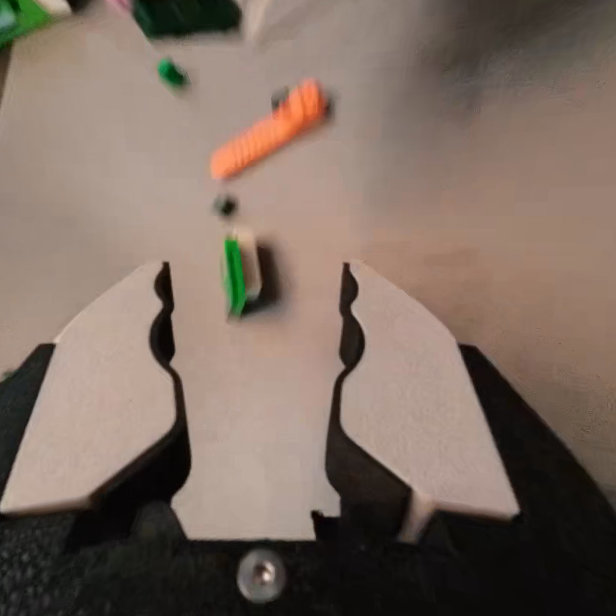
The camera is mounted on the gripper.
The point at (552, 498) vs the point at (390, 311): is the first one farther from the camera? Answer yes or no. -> no
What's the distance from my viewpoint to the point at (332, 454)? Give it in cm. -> ~8.0 cm
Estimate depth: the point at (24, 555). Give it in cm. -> ~5.2 cm
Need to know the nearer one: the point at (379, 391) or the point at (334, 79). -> the point at (379, 391)
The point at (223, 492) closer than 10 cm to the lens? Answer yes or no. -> no
